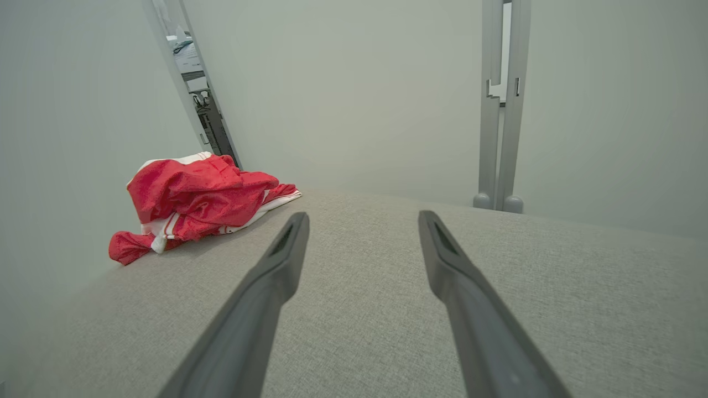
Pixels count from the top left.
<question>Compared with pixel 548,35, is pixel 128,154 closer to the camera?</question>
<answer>No</answer>
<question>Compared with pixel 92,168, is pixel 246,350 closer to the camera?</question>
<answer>Yes</answer>
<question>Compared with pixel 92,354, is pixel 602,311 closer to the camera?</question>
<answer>Yes</answer>
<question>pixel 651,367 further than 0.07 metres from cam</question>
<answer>Yes</answer>
